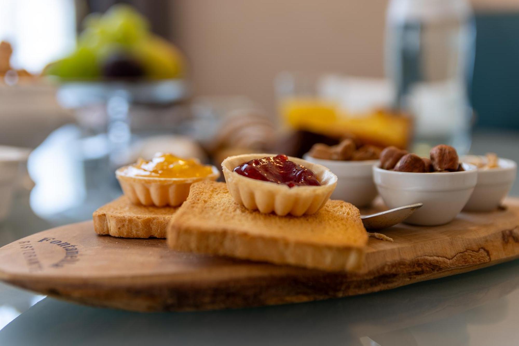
what length is the hazelnut near (x=410, y=164)

about 0.018 m

Find the distance between the tart with red jam near (x=277, y=183) and the camera.

about 0.414 m

